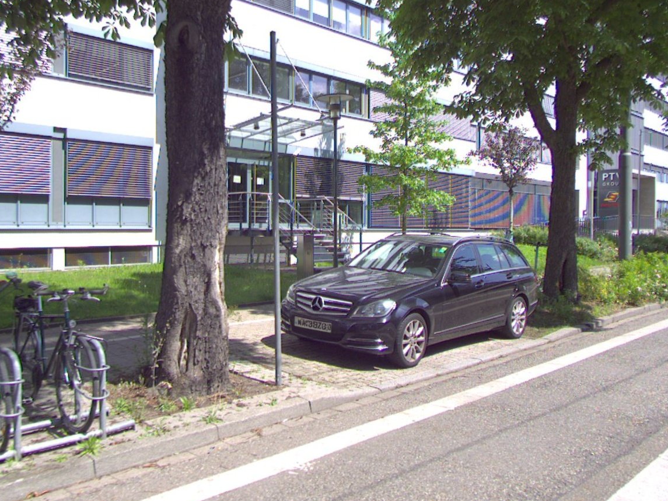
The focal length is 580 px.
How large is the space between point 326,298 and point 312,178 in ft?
62.6

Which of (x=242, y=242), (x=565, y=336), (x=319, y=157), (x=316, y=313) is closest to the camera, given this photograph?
(x=316, y=313)

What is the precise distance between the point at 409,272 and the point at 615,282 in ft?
21.5

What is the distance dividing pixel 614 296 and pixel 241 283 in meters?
7.39

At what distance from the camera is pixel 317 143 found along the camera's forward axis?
69.9ft

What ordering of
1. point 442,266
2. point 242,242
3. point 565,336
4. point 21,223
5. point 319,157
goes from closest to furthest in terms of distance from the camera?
point 442,266 < point 565,336 < point 21,223 < point 242,242 < point 319,157

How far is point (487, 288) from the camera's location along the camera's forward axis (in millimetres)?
7869

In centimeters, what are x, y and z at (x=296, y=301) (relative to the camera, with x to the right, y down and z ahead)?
(-48, 61, 726)

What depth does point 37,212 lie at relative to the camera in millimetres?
15540

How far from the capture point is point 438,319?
7323 mm

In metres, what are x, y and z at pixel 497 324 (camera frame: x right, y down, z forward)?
(2.24, 0.99, 8.59)

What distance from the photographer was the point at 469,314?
7.84 metres

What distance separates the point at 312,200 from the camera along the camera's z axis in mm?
21460

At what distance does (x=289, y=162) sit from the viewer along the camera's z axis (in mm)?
20603

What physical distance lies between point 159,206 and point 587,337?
44.4 feet

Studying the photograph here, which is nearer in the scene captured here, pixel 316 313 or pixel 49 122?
pixel 316 313

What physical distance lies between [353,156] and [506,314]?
1468 centimetres

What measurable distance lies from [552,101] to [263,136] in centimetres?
981

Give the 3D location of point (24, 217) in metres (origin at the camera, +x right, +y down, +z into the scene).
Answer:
(-8.70, -0.87, 15.28)

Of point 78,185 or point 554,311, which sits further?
point 78,185

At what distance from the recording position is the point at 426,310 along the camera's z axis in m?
7.15

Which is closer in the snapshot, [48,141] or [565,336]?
[565,336]

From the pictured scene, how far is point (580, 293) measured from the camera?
1214 centimetres
